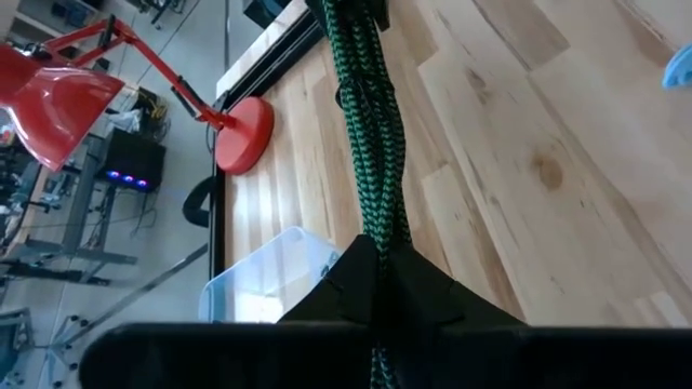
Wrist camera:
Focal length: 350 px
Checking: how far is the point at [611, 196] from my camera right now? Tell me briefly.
Somewhere near 25.7 cm.
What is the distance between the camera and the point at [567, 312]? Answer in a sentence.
It's roughly 25.3 cm from the lens.
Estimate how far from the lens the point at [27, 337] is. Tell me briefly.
About 383.9 cm.
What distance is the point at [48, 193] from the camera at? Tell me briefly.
Maybe 341.4 cm.
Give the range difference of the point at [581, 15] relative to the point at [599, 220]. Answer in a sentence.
It's 5.7 cm farther away.
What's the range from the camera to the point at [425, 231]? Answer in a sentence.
That's 35.1 cm.
